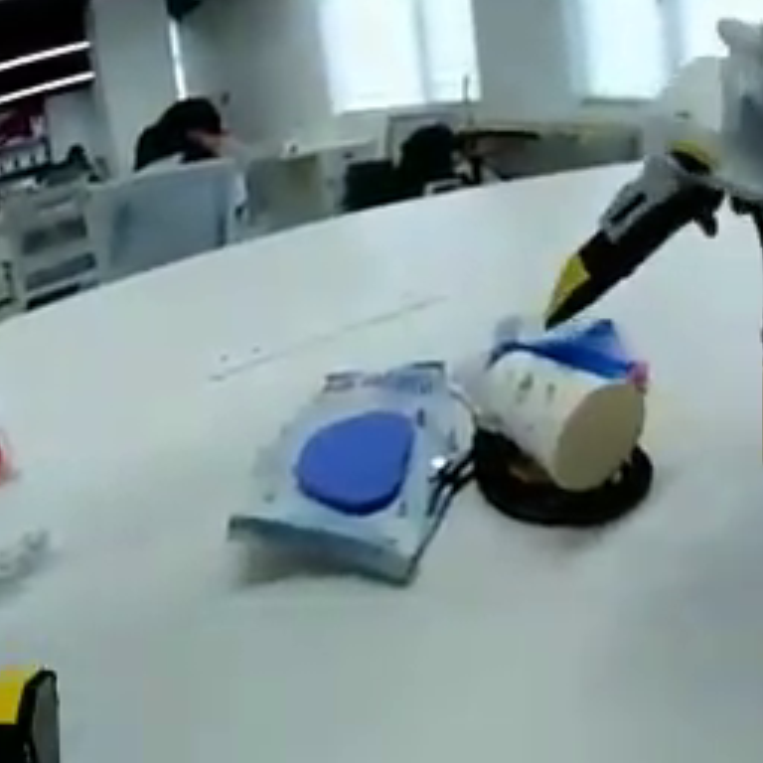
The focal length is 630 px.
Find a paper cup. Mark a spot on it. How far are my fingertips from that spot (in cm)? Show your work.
Where the fingertips would meet: pixel (381, 653), depth ≈ 12.4 cm
Paper cup: pixel (576, 421), depth ≈ 32.5 cm
Forward = object depth - fingertip depth = 32.5 - 12.4 = 20.1 cm
Right of the fingertips ≈ 9.9 cm
Down from the fingertips ≈ -4.4 cm
Distance = sqrt(forward^2 + right^2 + down^2) = sqrt(20.1^2 + 9.9^2 + (-4.4)^2) = 22.8 cm
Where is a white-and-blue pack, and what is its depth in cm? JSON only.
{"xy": [356, 481], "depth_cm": 39.4}
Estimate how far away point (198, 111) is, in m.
2.01
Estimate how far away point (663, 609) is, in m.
0.28
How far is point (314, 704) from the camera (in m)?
0.26
